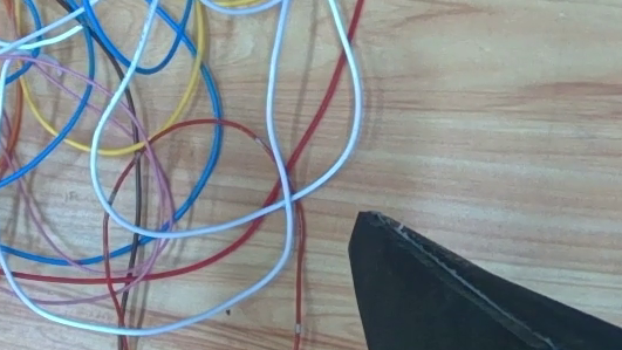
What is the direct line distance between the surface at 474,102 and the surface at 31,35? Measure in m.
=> 0.154 metres
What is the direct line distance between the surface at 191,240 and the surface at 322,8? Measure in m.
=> 0.093 metres
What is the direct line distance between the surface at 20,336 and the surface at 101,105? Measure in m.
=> 0.089 metres
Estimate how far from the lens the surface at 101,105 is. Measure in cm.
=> Somewhere near 26.5 centimetres.
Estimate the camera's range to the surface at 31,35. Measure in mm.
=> Close to 257 millimetres.
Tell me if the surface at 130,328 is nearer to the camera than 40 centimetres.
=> yes
